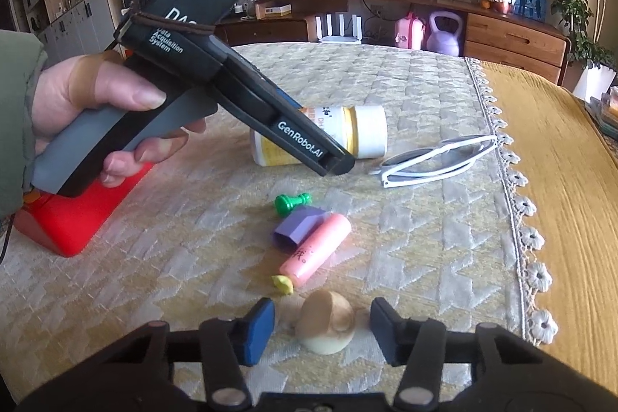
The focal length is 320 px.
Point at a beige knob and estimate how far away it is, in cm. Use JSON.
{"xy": [324, 330], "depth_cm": 14.0}
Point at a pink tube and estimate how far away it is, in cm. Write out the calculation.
Location: (322, 243)
Opposite edges: (307, 239), (327, 259)
Apparent size = √((327 - 307)² + (259 - 239)²) = 28 px
Real size ≈ 1.6 cm
Depth = focal length · real size / apparent size = 320 · 1.6 / 28 = 18.3 cm
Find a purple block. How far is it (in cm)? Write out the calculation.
Location: (303, 220)
Opposite edges: (277, 247), (316, 207)
Apparent size = √((316 - 277)² + (247 - 207)²) = 56 px
Real size ≈ 3.6 cm
Depth = focal length · real size / apparent size = 320 · 3.6 / 56 = 20.6 cm
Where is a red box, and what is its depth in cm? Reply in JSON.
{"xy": [64, 224], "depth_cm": 19.2}
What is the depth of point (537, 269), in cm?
17.3
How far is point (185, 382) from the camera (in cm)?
14.3
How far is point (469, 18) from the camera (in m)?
1.100
